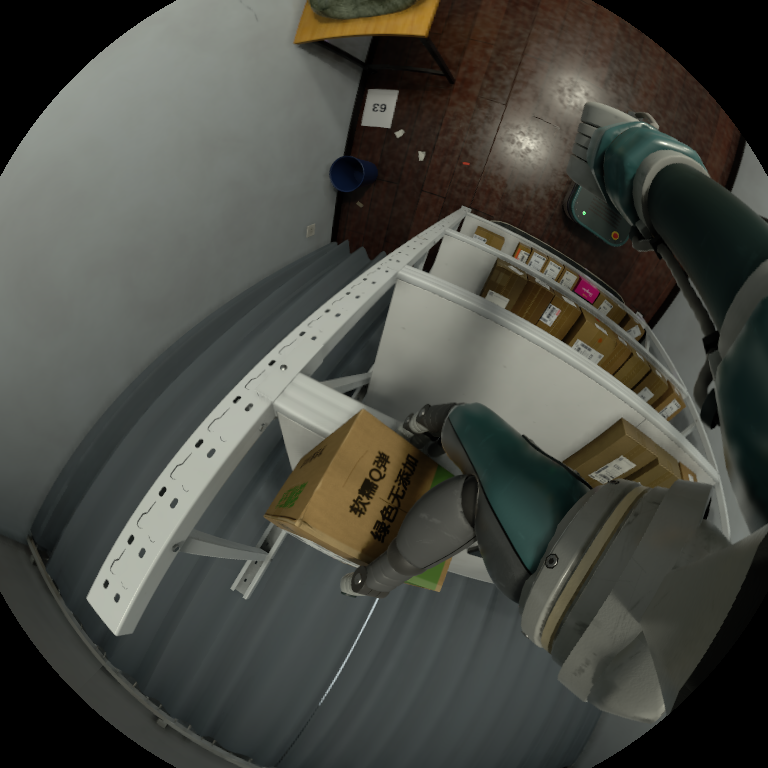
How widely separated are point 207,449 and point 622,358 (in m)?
1.217

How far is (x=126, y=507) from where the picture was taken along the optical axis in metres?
0.474

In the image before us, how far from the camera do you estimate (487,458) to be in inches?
3.52

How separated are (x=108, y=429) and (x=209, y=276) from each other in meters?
0.799

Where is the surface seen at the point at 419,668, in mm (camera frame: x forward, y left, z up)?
(409, -97, -779)

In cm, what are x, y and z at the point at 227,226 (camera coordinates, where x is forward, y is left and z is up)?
(88.8, 70.4, 70.9)

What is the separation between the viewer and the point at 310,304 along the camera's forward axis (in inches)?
50.10

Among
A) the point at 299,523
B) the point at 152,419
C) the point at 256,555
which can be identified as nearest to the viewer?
the point at 299,523

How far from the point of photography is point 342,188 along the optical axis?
4.364 ft

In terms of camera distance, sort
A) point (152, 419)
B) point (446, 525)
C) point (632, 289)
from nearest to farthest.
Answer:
1. point (446, 525)
2. point (152, 419)
3. point (632, 289)

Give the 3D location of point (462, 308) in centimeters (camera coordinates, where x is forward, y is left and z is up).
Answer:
(48.1, -15.2, 14.7)

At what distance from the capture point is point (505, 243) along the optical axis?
4.140ft

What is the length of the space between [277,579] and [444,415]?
2.316 feet

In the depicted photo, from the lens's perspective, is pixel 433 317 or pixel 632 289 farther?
pixel 632 289

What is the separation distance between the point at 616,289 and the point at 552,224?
0.637 m

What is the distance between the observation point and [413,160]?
1239 millimetres

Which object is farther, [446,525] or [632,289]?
[632,289]

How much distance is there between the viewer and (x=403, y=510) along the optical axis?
16.6 centimetres

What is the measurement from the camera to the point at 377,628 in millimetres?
483

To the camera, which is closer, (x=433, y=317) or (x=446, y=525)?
(x=446, y=525)

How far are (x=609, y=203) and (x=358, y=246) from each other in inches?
78.88

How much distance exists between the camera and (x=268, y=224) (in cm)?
112.4

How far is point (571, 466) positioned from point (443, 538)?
28.65 inches
